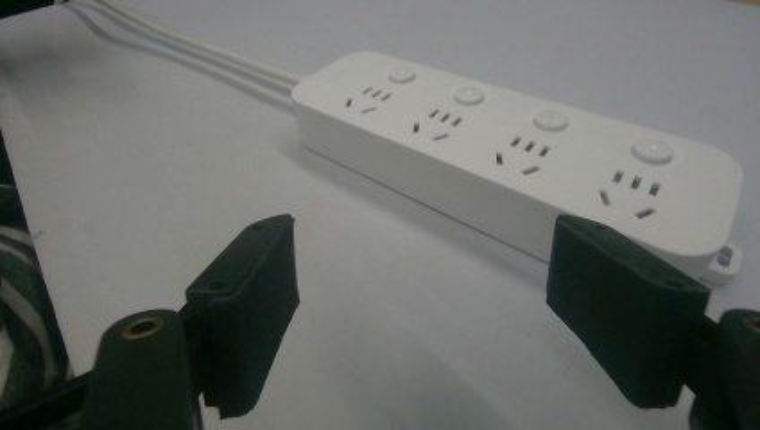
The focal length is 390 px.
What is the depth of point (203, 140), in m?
0.24
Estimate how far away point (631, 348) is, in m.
0.07
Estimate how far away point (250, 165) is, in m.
0.22
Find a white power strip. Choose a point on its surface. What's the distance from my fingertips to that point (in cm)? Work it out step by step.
Where the fingertips would meet: at (409, 244), depth ≈ 11.2 cm
White power strip: at (499, 156), depth ≈ 16.1 cm
Ahead = object depth - fingertip depth = 16.1 - 11.2 = 4.9 cm
Right of the fingertips ≈ 4.1 cm
Down from the fingertips ≈ -3.3 cm
Distance = √(ahead² + right² + down²) = √(4.9² + 4.1² + (-3.3)²) = 7.2 cm
